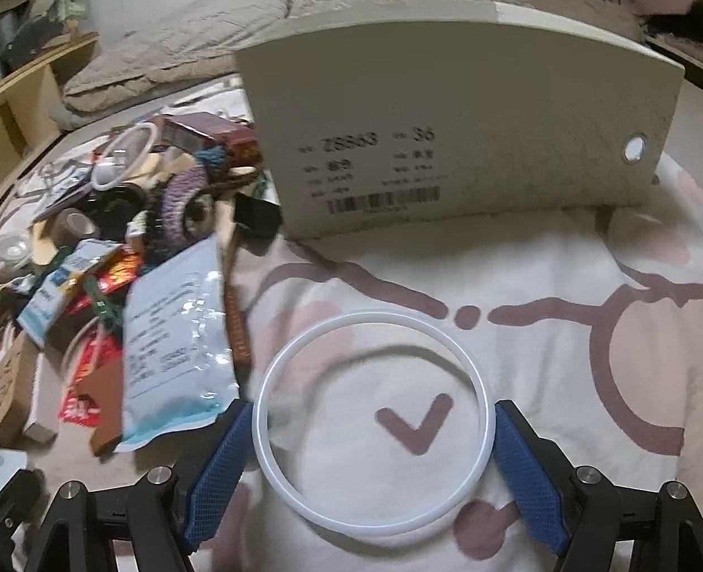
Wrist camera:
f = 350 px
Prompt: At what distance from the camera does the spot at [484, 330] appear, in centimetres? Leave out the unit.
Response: 13.1

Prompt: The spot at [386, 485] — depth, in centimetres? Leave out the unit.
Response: 9.7

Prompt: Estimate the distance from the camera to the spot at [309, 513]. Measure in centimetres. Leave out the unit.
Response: 8.7

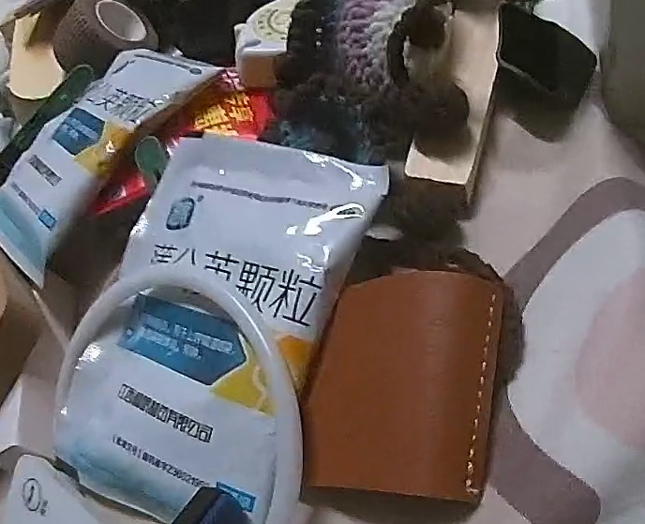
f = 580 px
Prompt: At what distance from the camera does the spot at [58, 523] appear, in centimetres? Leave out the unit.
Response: 12.3

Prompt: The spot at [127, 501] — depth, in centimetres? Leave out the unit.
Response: 12.4

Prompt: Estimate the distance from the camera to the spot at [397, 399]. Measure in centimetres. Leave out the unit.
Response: 10.7

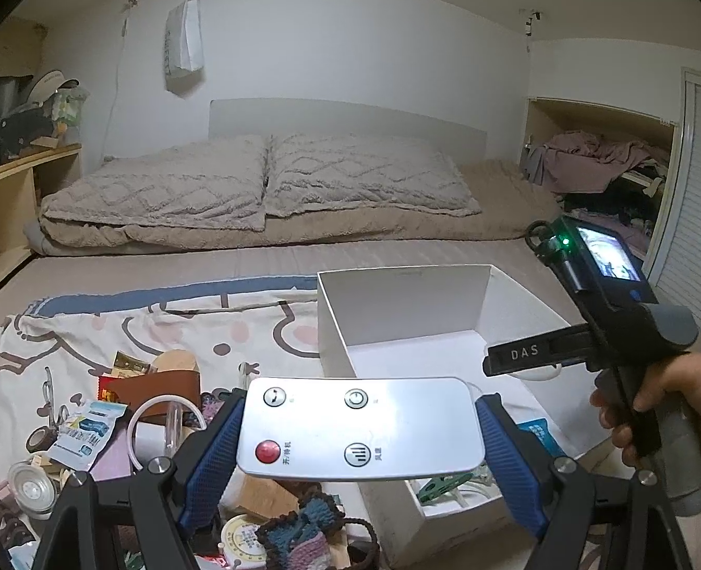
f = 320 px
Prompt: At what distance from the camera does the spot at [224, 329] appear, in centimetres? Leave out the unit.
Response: 40.8

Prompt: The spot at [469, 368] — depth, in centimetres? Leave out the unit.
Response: 37.6

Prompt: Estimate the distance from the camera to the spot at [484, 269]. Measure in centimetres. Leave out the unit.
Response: 40.8

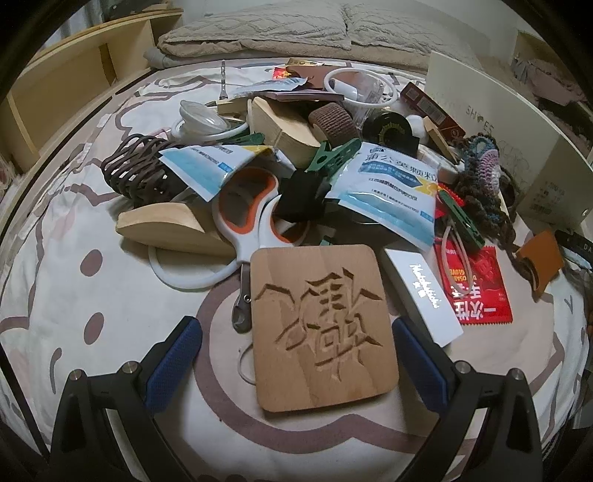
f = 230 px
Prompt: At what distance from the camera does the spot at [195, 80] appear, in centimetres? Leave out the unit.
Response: 31.5

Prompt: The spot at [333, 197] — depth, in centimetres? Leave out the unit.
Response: 12.0

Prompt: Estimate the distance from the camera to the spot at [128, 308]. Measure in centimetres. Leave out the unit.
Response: 10.6

